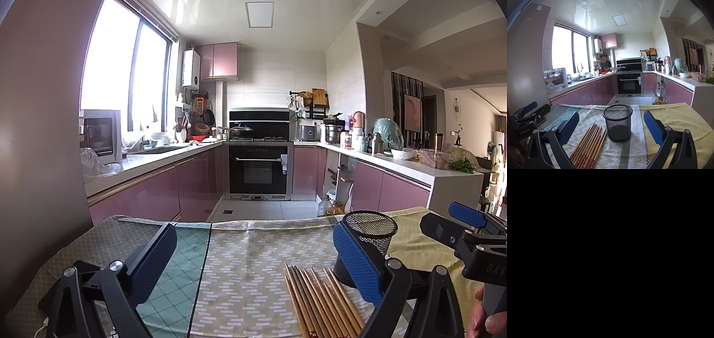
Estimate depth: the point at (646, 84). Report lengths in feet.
7.5ft
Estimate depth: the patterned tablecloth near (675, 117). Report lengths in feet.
0.8ft
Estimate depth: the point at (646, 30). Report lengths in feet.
6.6ft
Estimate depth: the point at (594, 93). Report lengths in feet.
4.7ft
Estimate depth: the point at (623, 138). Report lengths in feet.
0.7ft
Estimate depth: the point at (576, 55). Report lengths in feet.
6.1ft
